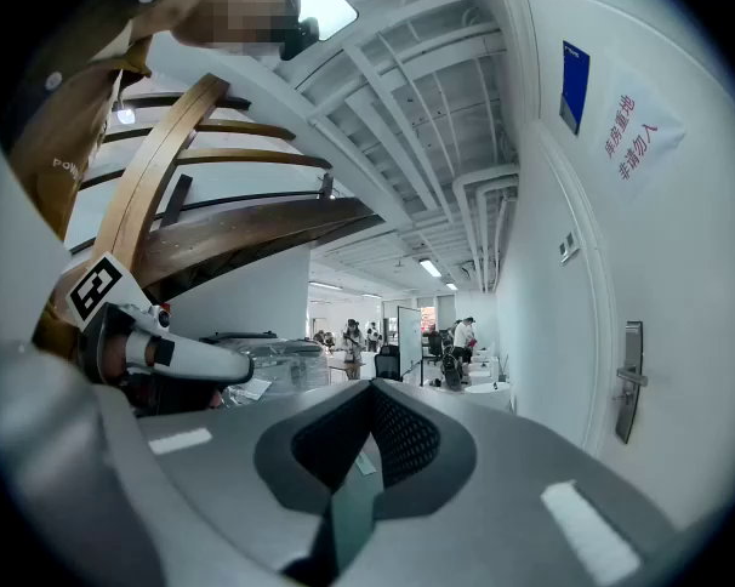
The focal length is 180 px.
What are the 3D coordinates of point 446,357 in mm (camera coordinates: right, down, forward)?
(1689, 1364, 3600)

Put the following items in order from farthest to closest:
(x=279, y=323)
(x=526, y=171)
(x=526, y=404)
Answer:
(x=279, y=323)
(x=526, y=404)
(x=526, y=171)

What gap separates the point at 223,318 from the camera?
1662 millimetres

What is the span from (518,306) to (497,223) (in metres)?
1.042

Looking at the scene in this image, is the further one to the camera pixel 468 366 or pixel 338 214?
pixel 468 366

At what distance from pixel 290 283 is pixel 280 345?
157.0 centimetres

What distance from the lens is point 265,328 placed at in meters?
2.042

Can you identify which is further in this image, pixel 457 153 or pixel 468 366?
pixel 468 366

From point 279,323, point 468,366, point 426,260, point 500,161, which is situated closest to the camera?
point 500,161

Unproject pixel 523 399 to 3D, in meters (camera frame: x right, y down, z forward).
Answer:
(1.723, 1.188, 1.483)

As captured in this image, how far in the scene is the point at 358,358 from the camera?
339.3 cm

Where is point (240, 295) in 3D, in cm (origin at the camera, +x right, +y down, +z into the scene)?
(-141.8, 2.0, 183.0)

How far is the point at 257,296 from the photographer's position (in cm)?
199.2

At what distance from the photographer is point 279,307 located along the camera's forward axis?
7.301ft

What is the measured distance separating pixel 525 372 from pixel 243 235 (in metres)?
2.688

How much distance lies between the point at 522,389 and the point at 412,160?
2.605 meters

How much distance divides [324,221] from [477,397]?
9.013 ft

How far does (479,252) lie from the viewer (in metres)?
2.593

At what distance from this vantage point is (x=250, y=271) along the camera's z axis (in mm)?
1930

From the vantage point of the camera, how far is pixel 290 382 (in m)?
0.902

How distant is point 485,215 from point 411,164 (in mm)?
968

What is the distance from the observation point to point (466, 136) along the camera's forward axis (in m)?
1.075

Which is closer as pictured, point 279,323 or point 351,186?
point 351,186
